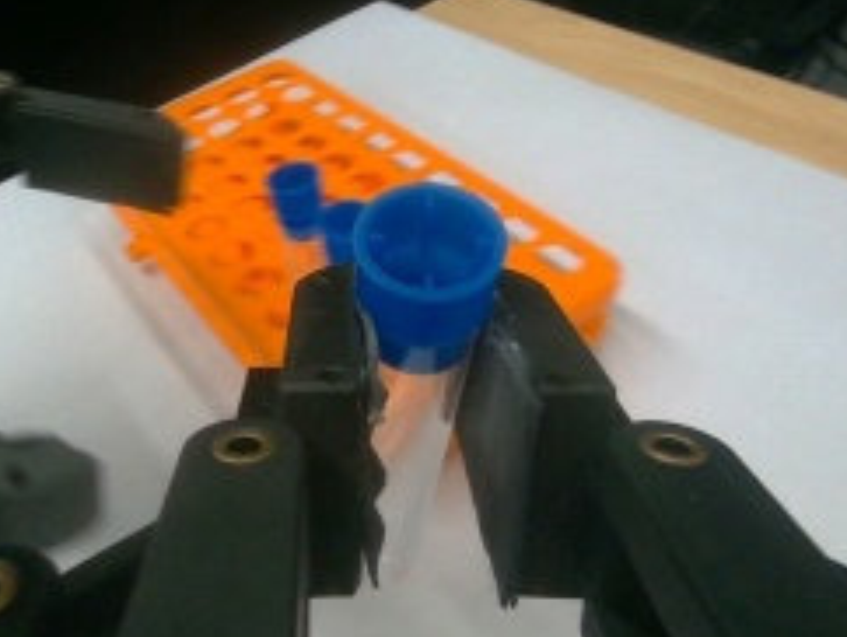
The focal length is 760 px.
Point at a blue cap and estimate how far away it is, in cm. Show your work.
Pixel: (428, 229)
Opposite edges: (430, 183), (430, 369)
Span in the image = 369 - 183 = 186 px
Actual span ≈ 1.9 cm
Distance = focal length × actual span / span in the image = 760 × 1.9 / 186 = 7.8 cm
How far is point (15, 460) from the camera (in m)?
0.115
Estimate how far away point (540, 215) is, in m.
0.297
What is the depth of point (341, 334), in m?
0.075
